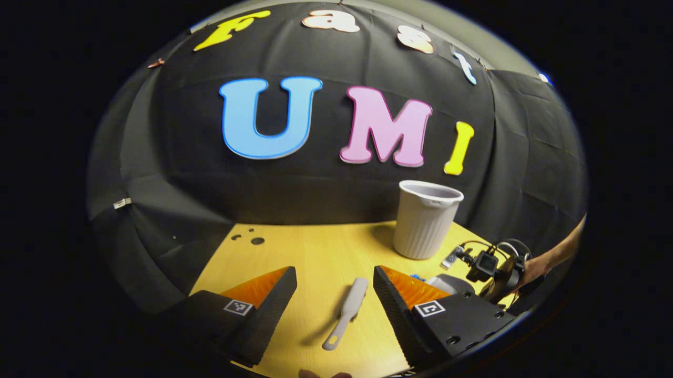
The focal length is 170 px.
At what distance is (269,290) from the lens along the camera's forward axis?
0.10 meters

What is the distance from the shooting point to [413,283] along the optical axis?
10.2cm

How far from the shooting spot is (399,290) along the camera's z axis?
0.10 metres

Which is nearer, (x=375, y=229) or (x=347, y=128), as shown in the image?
(x=347, y=128)

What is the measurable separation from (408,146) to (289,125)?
0.41 metres

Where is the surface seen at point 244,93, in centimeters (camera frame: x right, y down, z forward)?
(-27.4, -33.8, 36.4)

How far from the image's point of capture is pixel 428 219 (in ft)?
1.36

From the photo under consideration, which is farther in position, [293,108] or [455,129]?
[455,129]

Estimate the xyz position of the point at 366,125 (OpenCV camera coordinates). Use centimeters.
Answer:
(9.9, -24.3, 49.3)

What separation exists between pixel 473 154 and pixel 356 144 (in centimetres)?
66.8

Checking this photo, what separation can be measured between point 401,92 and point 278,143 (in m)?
0.46

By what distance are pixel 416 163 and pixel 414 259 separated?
403 millimetres

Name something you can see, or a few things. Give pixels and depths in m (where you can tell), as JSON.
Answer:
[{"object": "broom", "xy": [344, 314]}, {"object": "white ribbed garbage bin", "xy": [426, 220], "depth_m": 0.418}]

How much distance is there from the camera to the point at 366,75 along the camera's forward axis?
41.8cm

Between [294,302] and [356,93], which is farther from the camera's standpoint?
[356,93]

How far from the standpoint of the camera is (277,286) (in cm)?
10.2

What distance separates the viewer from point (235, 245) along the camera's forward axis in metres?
0.47

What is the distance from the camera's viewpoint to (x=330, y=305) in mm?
304
